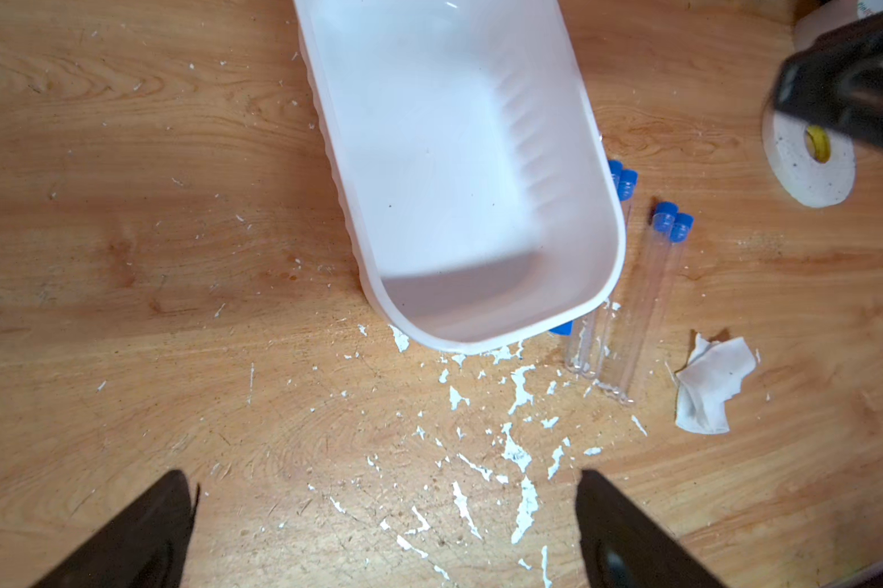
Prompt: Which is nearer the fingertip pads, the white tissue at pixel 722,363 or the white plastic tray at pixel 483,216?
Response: the white plastic tray

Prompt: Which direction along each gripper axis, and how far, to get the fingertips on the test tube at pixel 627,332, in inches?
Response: right by 7 inches / down by 3 inches / forward by 7 inches

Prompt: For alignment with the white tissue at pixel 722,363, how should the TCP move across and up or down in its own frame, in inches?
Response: right by 11 inches / down by 5 inches

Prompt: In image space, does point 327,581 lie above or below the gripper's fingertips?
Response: below

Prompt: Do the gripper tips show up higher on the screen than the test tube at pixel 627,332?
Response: no

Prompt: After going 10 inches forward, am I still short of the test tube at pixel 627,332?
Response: no

